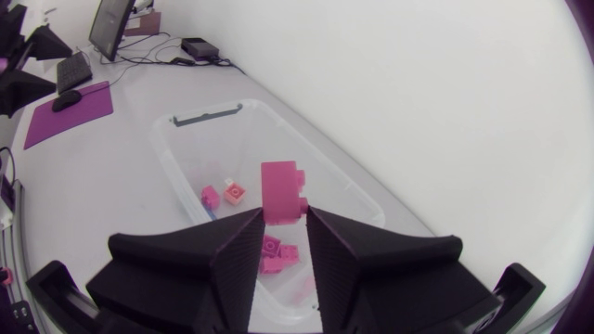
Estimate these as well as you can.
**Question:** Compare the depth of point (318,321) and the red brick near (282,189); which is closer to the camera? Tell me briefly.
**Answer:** Closer: the red brick near (282,189)

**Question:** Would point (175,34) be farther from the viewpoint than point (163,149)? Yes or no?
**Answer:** Yes.

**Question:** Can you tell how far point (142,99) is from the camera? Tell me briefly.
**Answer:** Close to 520 mm.

